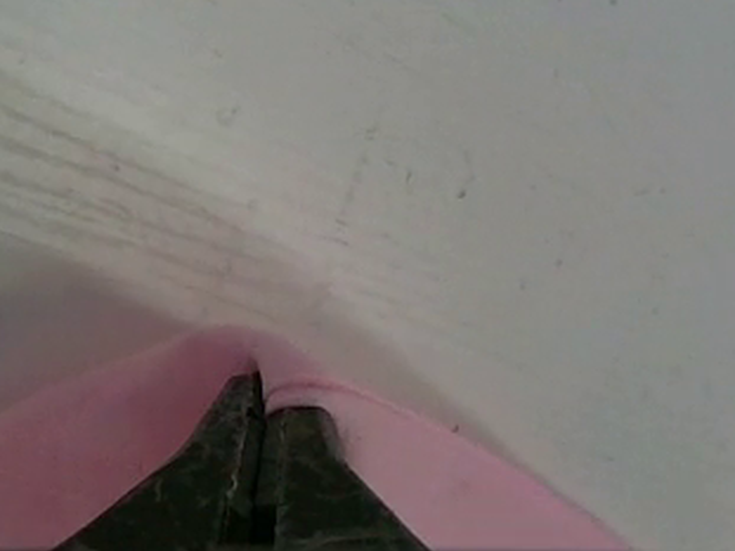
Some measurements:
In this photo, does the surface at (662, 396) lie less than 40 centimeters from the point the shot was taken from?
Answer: yes
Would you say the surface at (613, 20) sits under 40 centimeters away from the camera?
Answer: yes
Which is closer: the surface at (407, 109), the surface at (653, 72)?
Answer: the surface at (407, 109)
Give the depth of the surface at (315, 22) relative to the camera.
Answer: 19 centimeters
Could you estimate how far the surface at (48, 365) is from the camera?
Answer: 17 centimeters
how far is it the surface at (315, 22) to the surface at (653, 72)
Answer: 11 centimeters
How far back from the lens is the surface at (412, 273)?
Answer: 22 centimeters
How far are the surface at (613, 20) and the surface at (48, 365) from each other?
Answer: 17 centimeters
